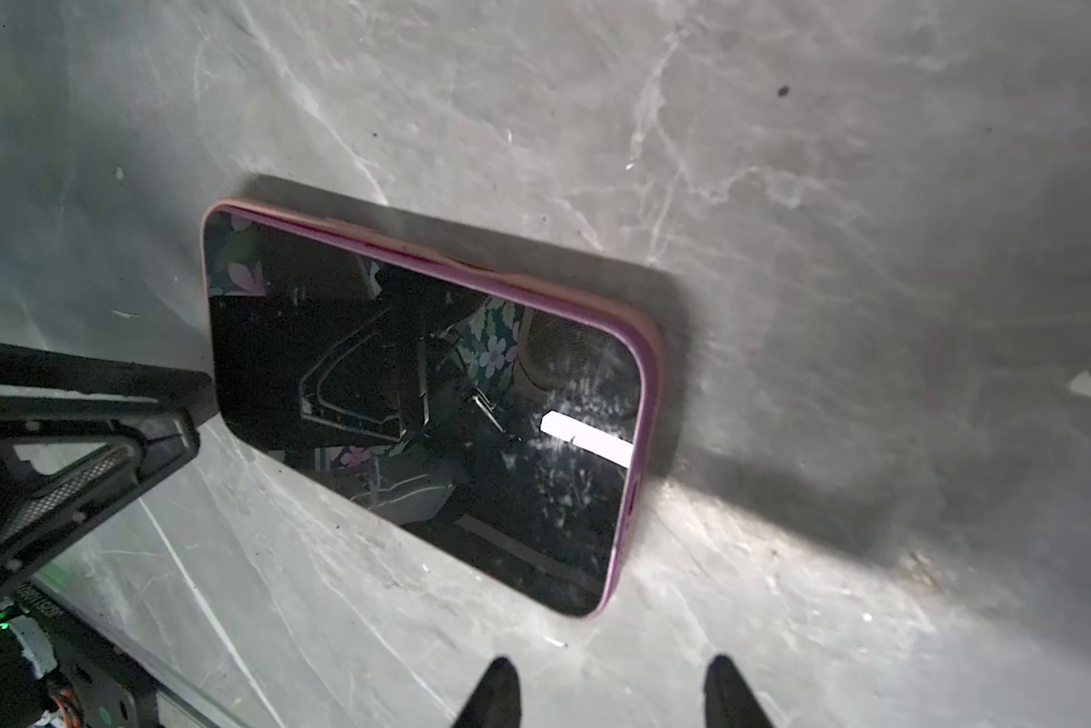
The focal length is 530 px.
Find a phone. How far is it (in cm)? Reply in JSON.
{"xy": [424, 409], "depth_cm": 13.5}
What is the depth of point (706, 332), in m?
0.118
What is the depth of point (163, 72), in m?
0.170
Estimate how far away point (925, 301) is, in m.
0.100
